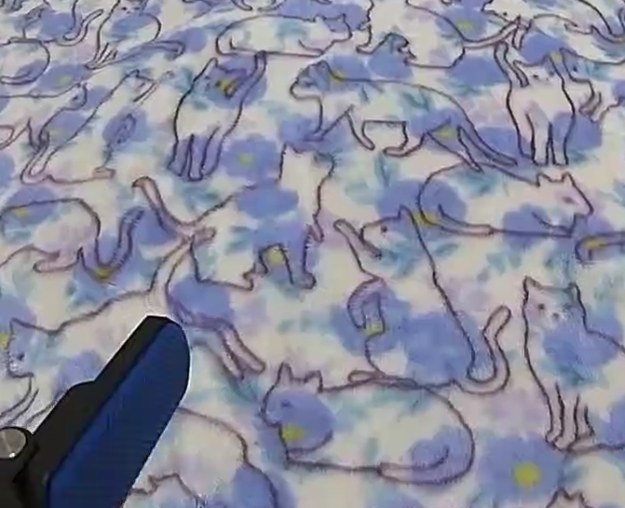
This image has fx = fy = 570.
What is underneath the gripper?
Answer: A patterned fabric
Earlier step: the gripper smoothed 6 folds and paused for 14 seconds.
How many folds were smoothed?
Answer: 6 folds
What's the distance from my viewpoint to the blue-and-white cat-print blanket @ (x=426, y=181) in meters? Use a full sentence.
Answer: From the lens, the blue-and-white cat-print blanket @ (x=426, y=181) is about 0.354 metres away.
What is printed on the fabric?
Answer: It has outlined cats over blue flowers on a white background.
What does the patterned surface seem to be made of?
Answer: It seems to be made of soft, fleecy fabric.
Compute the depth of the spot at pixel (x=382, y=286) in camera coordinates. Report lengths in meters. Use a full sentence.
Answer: Judging by eye, the spot at pixel (x=382, y=286) is 0.319 metres from the camera.
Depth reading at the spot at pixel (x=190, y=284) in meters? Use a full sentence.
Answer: The depth of the spot at pixel (x=190, y=284) is 0.331 metres.
